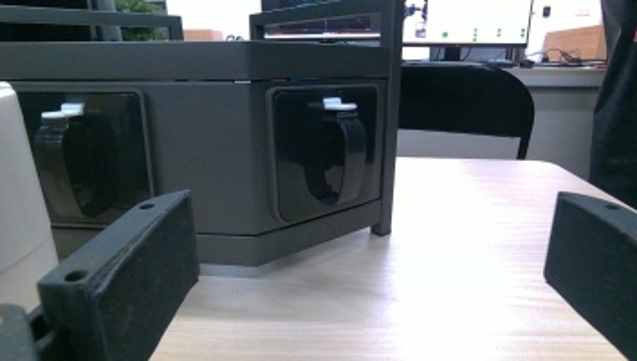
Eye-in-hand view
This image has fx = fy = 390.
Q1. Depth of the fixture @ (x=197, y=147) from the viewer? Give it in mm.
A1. 220 millimeters

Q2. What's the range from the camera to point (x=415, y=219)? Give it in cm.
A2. 34.6 centimeters

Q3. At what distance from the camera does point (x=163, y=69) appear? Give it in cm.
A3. 21.4 centimeters

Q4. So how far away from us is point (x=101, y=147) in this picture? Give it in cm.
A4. 23.7 centimeters

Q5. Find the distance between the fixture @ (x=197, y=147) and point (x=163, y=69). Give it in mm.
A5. 45 millimeters

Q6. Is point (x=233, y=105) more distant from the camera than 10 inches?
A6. no

